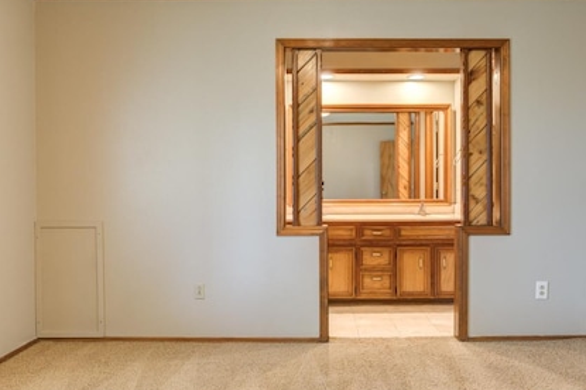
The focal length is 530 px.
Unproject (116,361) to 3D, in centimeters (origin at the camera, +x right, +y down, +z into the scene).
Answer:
(-114, 107, 351)

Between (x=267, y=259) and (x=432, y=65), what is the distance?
9.12 ft

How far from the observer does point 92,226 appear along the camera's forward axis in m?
3.90

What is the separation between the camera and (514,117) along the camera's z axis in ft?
12.4

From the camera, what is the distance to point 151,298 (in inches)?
154

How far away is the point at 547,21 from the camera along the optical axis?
3.75 meters

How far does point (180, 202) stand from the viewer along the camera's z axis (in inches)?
153

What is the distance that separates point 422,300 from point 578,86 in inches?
95.2

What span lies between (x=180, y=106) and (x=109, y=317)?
160 centimetres

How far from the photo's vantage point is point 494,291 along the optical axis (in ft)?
12.5

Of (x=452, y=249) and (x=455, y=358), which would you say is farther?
(x=452, y=249)

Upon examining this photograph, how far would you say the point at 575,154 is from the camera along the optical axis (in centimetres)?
376

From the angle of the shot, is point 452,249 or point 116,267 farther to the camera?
point 452,249

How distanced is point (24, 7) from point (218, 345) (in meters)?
2.72

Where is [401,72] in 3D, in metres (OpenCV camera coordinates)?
(1.11, -1.25, 5.40)

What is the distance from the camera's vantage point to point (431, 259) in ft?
16.8

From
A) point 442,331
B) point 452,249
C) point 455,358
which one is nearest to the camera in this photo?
point 455,358

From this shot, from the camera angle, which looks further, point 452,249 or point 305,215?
point 452,249

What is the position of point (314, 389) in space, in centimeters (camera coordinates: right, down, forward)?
(12, 109, 299)

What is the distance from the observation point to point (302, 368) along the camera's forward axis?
333 cm

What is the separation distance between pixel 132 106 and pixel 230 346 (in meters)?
1.84

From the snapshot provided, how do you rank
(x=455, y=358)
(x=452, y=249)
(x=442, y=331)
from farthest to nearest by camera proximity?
(x=452, y=249), (x=442, y=331), (x=455, y=358)

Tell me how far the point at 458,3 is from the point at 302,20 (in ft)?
3.68
